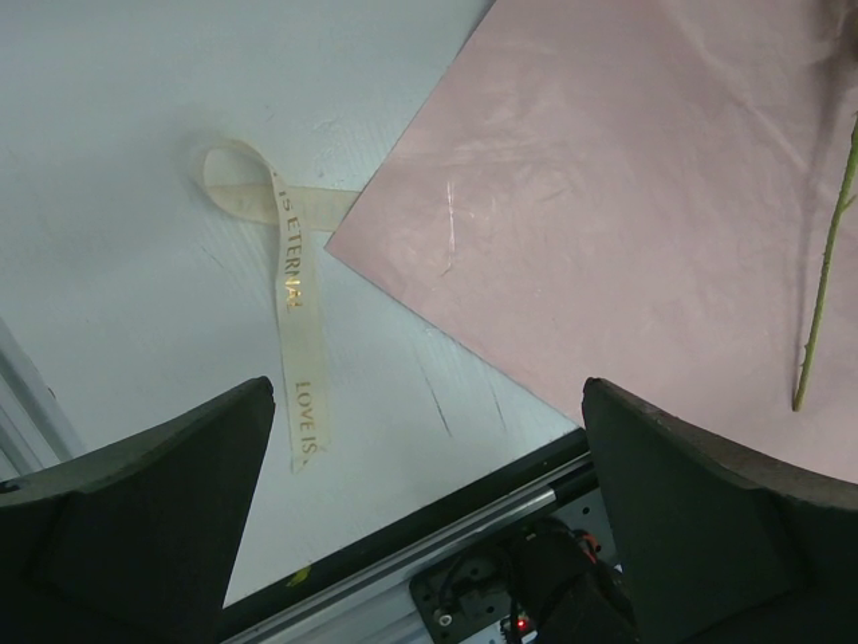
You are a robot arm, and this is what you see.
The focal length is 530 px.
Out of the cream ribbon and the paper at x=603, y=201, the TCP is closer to the cream ribbon.
